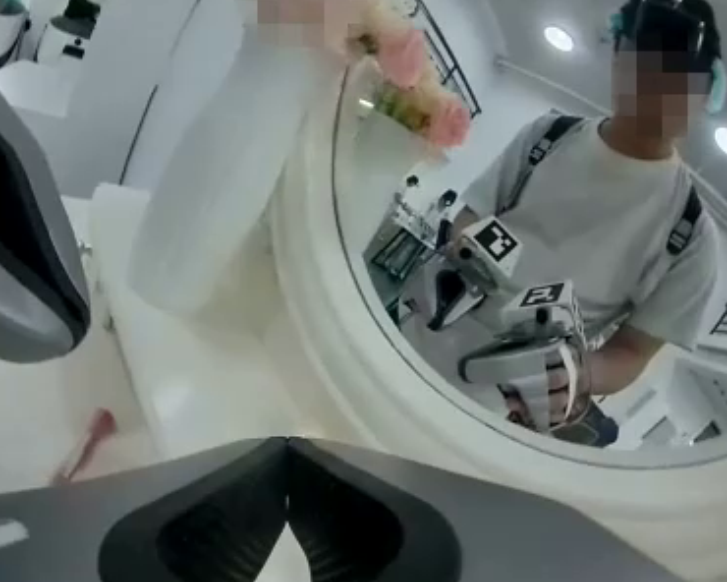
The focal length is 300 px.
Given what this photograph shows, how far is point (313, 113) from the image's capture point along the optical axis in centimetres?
21.8

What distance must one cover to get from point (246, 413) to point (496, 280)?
1.249ft

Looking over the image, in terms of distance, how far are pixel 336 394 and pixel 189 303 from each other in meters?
0.148

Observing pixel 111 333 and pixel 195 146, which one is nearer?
pixel 195 146

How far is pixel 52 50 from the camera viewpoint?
893 mm

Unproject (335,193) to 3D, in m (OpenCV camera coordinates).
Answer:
(-0.023, -0.085, 0.252)

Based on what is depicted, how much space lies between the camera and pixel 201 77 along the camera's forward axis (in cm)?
52.6

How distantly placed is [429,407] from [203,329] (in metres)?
0.189

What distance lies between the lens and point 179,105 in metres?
0.581

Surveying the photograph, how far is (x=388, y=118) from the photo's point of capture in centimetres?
27.8

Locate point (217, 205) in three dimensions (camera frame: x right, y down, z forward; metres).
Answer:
(-0.105, -0.064, 0.194)

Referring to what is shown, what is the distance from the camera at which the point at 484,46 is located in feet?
13.462

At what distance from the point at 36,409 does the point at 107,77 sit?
0.989 metres

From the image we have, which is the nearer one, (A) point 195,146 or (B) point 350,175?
(A) point 195,146

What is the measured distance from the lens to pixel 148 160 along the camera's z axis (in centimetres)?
67.5

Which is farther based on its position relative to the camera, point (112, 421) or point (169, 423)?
point (112, 421)

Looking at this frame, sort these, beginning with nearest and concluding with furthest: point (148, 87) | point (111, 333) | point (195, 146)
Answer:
point (195, 146) → point (111, 333) → point (148, 87)

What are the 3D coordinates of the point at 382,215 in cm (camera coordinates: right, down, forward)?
(2.3, -8.6, 33.9)

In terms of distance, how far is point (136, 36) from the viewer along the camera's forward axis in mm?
538

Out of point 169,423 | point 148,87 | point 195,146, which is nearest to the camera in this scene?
point 169,423

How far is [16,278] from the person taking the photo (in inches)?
1.86

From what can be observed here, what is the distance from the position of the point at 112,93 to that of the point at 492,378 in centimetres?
116.2

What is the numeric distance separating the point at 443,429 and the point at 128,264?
27.4 centimetres
